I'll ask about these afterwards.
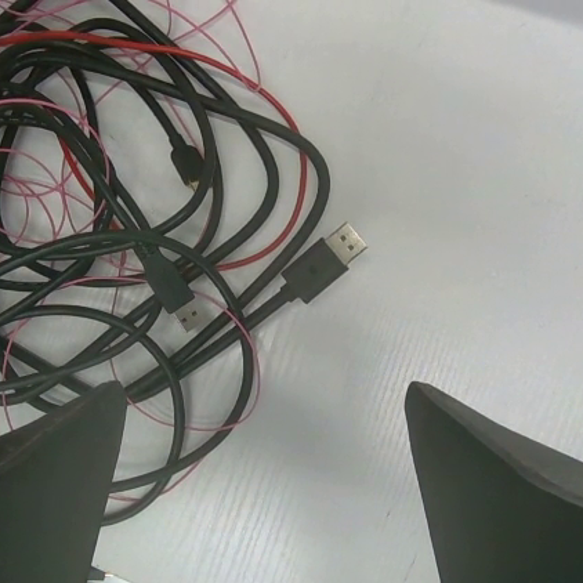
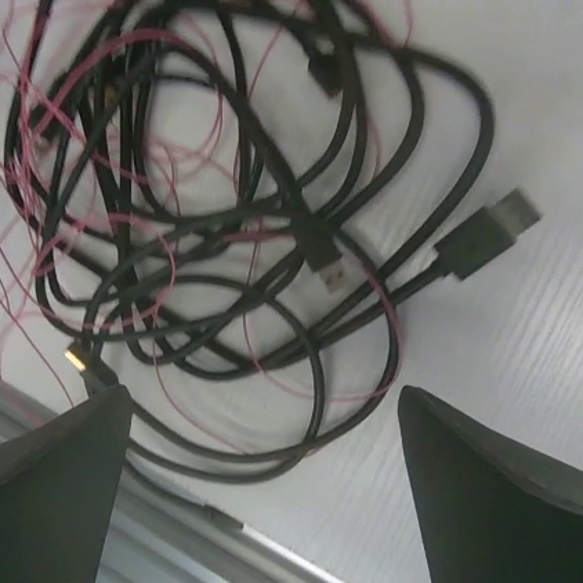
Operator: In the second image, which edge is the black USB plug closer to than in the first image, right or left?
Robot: right
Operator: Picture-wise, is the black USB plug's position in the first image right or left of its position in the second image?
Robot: left
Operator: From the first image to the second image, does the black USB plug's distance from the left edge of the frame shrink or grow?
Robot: grow
